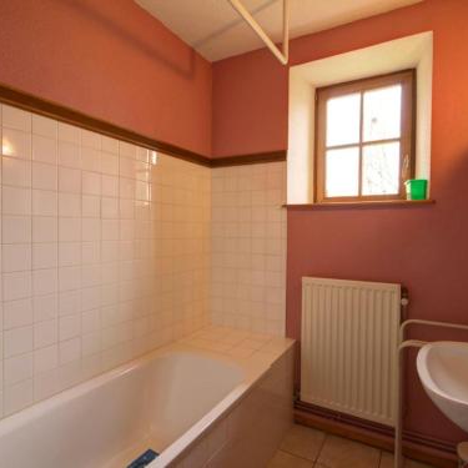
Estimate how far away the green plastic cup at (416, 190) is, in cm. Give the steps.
Endpoints: (405, 189), (427, 189)
True span: about 11.8 cm
Span in pixels = 427 - 405 = 22 px
Focal length: about 310 px
Distance = focal length * true span / span in pixels = 310 * 11.8 / 22 = 166.3 cm
